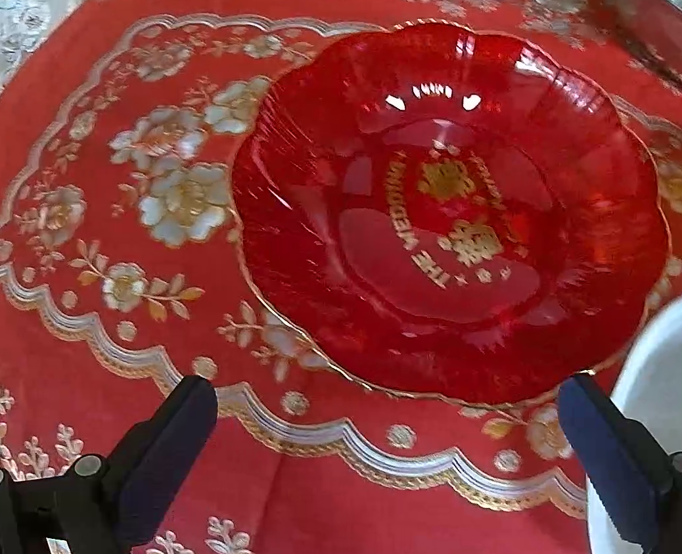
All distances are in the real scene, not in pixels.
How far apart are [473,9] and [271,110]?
22.2 centimetres

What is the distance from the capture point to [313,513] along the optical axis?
0.161 meters

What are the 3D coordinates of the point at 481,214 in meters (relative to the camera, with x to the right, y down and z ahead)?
(0.073, -0.033, 0.201)

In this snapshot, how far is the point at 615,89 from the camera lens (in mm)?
234

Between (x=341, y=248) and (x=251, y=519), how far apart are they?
0.458 feet

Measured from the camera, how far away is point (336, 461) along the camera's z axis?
0.169 metres

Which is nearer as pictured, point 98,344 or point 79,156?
point 98,344

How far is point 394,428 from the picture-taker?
171mm

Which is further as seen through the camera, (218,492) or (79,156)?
(79,156)

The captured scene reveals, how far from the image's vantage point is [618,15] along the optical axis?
238mm

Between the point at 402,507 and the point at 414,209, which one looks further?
the point at 414,209

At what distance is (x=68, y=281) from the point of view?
0.211 metres

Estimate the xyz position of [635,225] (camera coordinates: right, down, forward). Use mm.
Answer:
(140, -24, 156)

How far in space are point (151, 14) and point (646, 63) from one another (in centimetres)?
47.3

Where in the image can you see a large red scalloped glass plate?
[446, 210]

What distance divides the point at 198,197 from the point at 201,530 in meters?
0.178

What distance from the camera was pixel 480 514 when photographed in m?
0.153

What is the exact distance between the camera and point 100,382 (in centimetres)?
18.8
